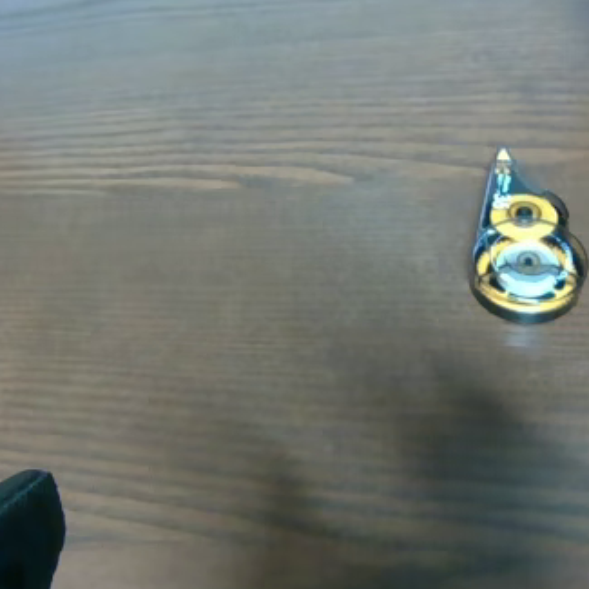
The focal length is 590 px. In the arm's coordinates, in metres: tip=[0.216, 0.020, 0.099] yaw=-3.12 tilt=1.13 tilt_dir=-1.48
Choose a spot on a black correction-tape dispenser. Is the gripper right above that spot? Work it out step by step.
Black correction-tape dispenser: pixel (530, 260)
Where the gripper would land: below the image
Error right in the image ≈ 0.073 m
Error up in the image ≈ 0.132 m
Image right, in the arm's axes = (cos(yaw), sin(yaw)) = (cos(-3.12), sin(-3.12)) = (-1.000, -0.022)
Image up, in the arm's axes = (-sin(yaw), cos(yaw)) = (0.022, -1.000)
Move = error right · image right + error up · image up = 0.073 · (-1.000, -0.022) + 0.132 · (0.022, -1.000) = (-0.070, -0.134) m
Goal = tip + move = (0.216, 0.020) + (-0.070, -0.134) = (0.146, -0.114) m
Distance to move = √((-0.070)² + (-0.134)²) = 0.151 m
Lined up (within 0.02 m)? 0.151 ≥ 0.02, so no
